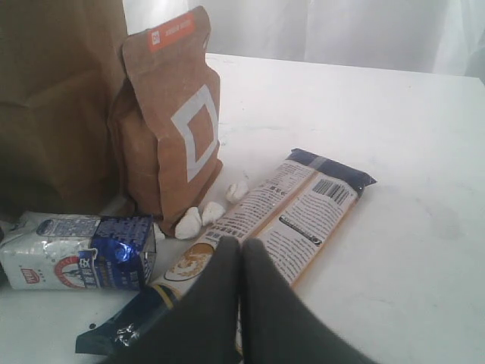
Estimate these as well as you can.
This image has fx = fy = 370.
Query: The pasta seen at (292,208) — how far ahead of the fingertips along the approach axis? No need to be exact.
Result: 21cm from the fingertips.
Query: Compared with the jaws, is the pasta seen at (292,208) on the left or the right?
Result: Right.
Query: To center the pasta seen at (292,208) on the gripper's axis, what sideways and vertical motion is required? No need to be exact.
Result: The gripper should go 5cm to the right and 9cm down.
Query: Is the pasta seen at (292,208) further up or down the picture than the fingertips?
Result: The pasta seen at (292,208) is further up in the picture.
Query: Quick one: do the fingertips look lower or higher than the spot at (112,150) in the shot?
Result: The fingertips are lower in the shot.
